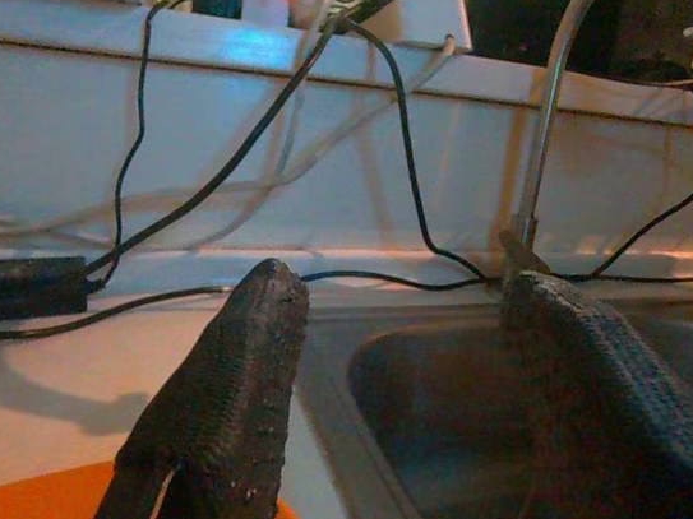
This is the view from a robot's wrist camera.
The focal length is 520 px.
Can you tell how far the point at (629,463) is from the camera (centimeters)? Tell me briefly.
It's roughly 6.1 centimeters from the lens.
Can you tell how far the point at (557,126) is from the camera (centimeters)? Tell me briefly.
Close to 55.0 centimeters.
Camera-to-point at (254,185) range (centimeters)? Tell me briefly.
About 47.7 centimeters from the camera.
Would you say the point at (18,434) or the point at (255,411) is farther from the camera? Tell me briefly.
My answer is the point at (18,434).
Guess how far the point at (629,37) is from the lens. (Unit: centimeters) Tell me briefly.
I'd say 58.2 centimeters.
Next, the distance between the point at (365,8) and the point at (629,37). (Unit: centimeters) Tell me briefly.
My estimate is 33.1 centimeters.
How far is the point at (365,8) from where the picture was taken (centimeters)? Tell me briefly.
Depth: 47.4 centimeters.
